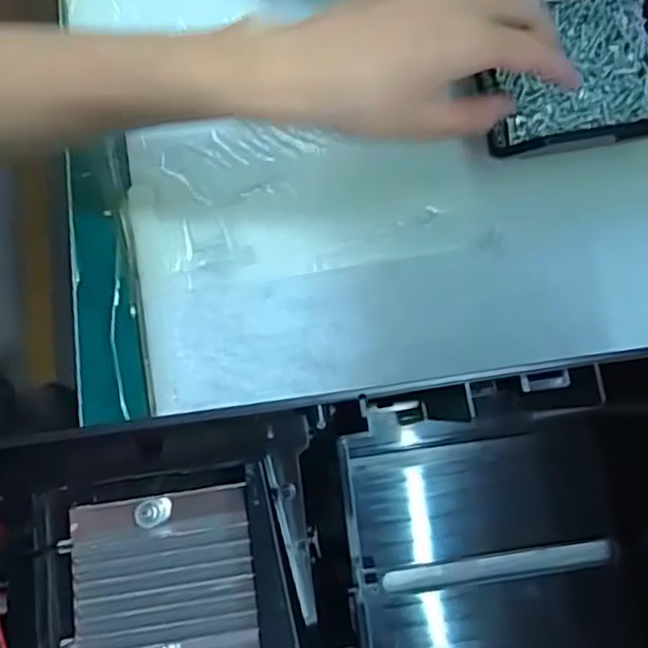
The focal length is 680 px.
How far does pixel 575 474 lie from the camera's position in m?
0.372

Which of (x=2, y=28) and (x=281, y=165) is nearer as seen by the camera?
(x=2, y=28)

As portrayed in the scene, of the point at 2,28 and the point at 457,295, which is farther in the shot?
the point at 457,295

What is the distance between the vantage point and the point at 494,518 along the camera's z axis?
37.4 centimetres

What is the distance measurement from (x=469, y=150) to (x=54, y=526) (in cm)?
29.2

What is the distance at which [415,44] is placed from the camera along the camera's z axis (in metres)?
0.274

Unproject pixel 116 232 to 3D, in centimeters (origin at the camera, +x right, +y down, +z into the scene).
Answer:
(-12.3, -5.5, 40.3)

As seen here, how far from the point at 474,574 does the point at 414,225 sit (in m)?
0.193

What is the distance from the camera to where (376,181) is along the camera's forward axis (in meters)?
0.403

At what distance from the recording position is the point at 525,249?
399mm

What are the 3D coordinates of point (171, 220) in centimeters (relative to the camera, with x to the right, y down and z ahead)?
(-9.0, -6.2, 40.0)

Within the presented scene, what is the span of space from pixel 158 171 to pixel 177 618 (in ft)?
0.784

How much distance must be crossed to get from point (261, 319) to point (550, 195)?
187 millimetres

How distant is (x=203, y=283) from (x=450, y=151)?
167mm

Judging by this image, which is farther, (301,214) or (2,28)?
(301,214)

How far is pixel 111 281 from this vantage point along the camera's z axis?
0.406m

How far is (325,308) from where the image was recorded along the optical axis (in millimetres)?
396

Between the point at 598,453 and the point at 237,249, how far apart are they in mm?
228

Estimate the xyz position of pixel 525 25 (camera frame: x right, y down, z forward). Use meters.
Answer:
(0.091, -0.134, 0.291)

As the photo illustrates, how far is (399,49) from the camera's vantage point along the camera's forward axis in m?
0.276

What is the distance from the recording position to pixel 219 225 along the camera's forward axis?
39.9 centimetres
